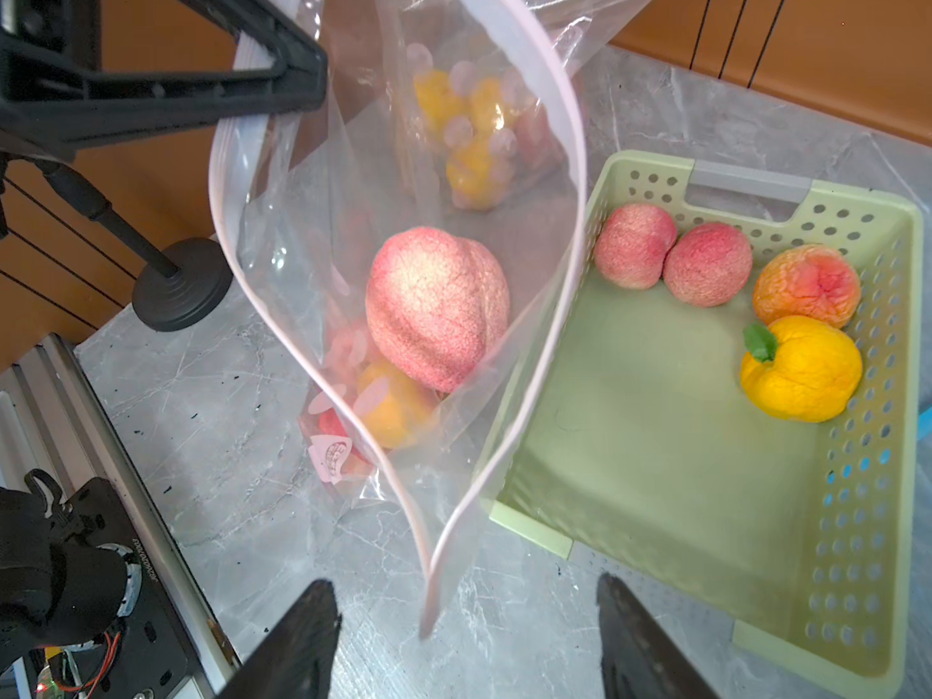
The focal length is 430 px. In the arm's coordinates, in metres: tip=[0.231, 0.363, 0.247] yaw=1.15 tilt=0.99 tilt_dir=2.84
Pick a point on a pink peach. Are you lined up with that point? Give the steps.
Pink peach: pixel (435, 304)
Where the gripper would land if lowered vertically: (528, 614)
Error right in the image ≈ -0.017 m
Error up in the image ≈ 0.092 m
Image right, in the arm's axes = (cos(yaw), sin(yaw)) = (cos(1.15), sin(1.15)) = (0.408, 0.913)
Image up, in the arm's axes = (-sin(yaw), cos(yaw)) = (-0.913, 0.408)
Move = error right · image right + error up · image up = -0.017 · (0.408, 0.913) + 0.092 · (-0.913, 0.408) = (-0.091, 0.022) m
Target = tip + move = (0.231, 0.363) + (-0.091, 0.022) = (0.140, 0.385) m
Length of the move = √((-0.091)² + 0.022²) = 0.094 m
Lined up (within 0.02 m)? 0.094 ≥ 0.02, so no
